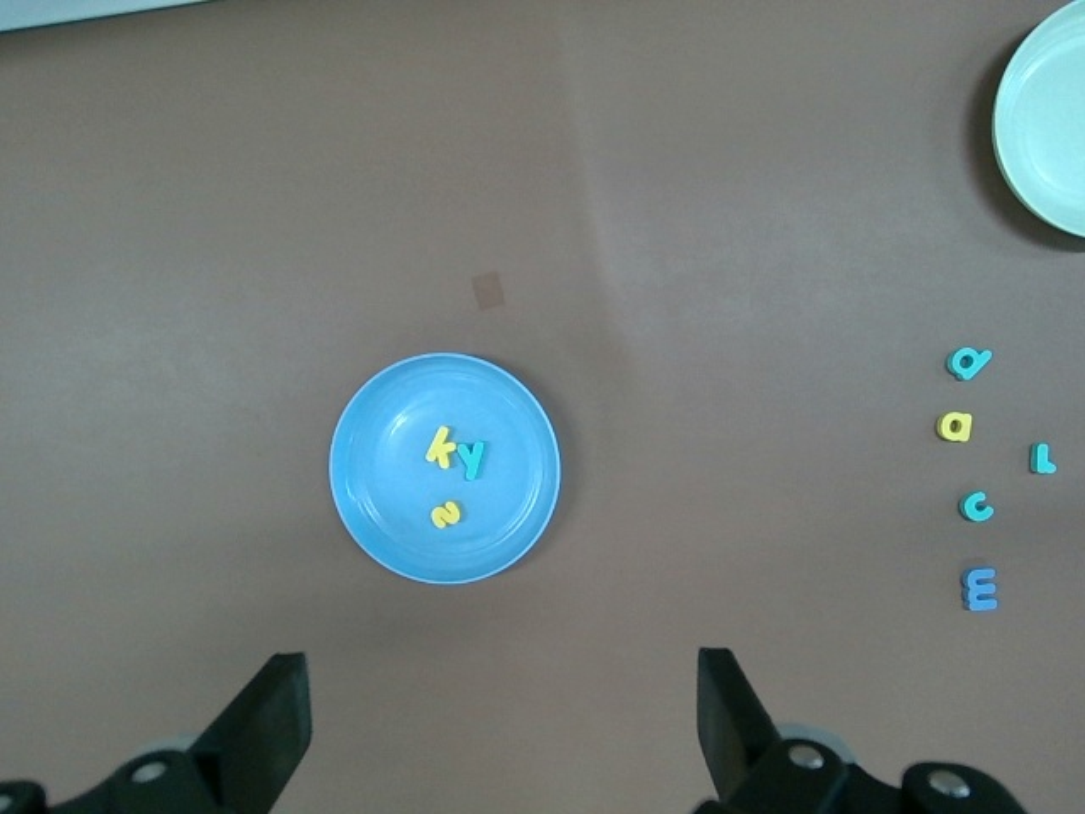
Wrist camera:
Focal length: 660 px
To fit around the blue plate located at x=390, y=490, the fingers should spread 197 millimeters.
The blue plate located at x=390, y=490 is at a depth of 578 millimeters.
